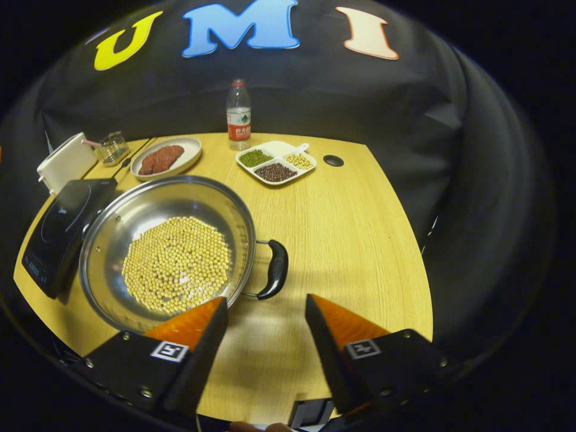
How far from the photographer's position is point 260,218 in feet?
1.082

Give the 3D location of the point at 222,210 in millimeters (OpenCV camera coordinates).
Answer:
(-96, -9, 273)

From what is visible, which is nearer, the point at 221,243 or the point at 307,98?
the point at 221,243

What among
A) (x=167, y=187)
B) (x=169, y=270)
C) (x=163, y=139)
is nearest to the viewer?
(x=169, y=270)

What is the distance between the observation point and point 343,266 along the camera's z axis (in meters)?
0.276

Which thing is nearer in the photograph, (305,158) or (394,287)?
(394,287)

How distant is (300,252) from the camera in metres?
0.288

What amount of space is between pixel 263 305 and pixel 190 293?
0.325 ft

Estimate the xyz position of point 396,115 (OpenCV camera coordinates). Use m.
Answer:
(0.349, -0.350, 0.450)

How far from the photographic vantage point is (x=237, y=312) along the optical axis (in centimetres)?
21.4

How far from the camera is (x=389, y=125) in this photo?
48.2 centimetres

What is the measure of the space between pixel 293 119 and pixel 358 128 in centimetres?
20.8

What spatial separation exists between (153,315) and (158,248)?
0.415ft

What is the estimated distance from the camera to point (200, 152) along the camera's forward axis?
43.8 cm

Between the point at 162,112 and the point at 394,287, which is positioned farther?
the point at 162,112

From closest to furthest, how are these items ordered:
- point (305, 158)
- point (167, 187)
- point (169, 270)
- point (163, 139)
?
point (169, 270) → point (167, 187) → point (305, 158) → point (163, 139)

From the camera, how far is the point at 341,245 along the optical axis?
0.989ft

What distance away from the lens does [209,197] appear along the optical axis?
0.918 feet

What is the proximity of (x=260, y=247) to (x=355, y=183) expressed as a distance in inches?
10.87

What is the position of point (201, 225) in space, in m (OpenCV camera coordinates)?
(-0.138, 0.017, 0.288)

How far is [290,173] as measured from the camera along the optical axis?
1.329ft

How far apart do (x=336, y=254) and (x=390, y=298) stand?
0.399 ft

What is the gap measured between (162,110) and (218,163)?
37.7cm
